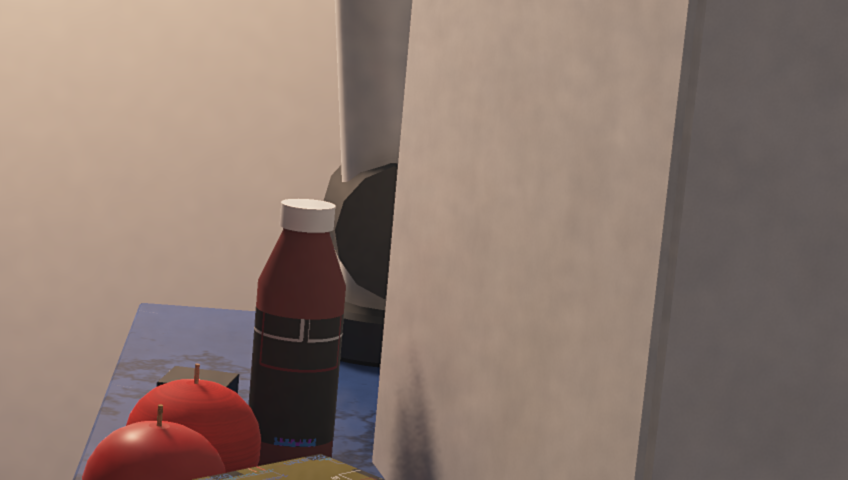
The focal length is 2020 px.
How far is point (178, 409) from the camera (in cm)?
101.8
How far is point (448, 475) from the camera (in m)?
1.004
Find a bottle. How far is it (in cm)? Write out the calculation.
Location: (298, 336)
Edge pixels: (254, 330), (341, 337)
Apparent size = √((341 - 254)² + (337 - 330)²) = 87 px
True size ≈ 4.8 cm
Distance from the camera = focal length · true size / apparent size = 2020 · 4.8 / 87 = 111.4 cm
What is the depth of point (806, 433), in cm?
76.8
